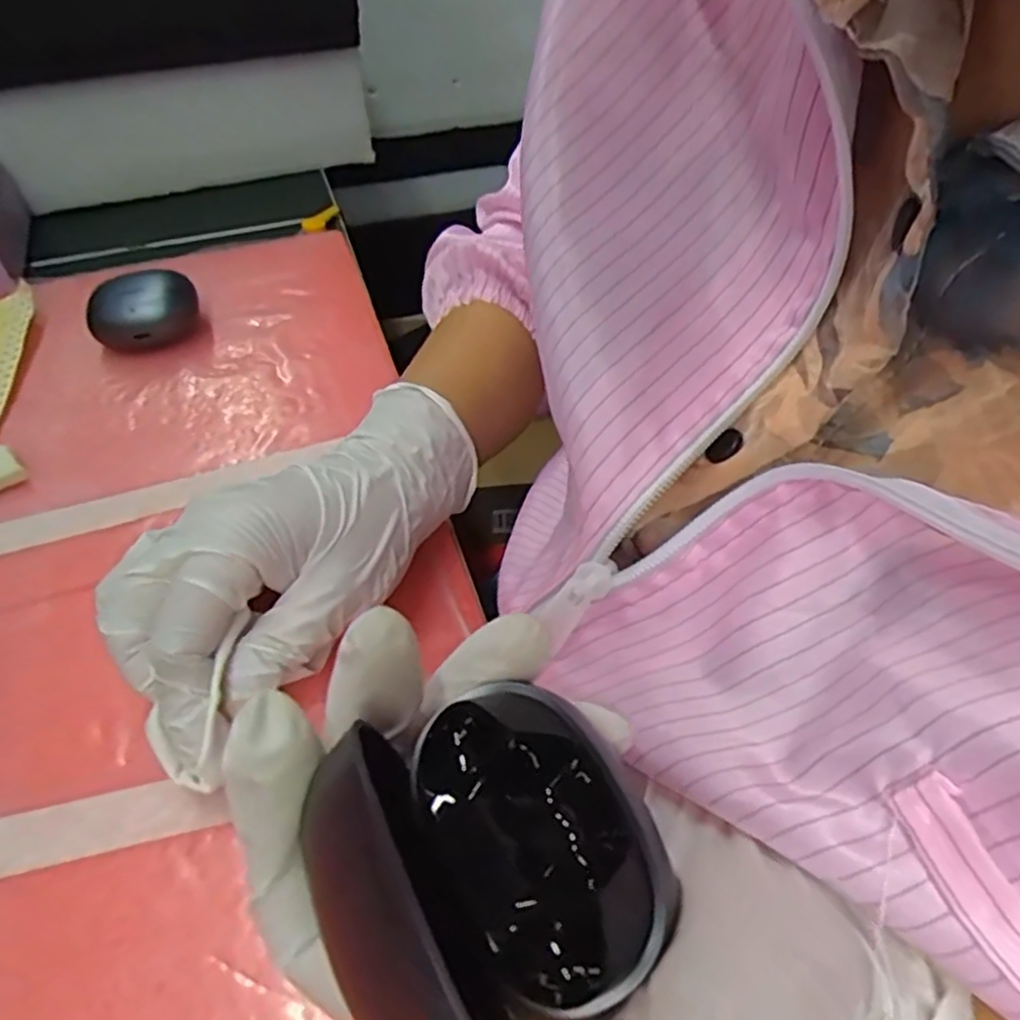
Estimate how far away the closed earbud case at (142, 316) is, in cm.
39.6
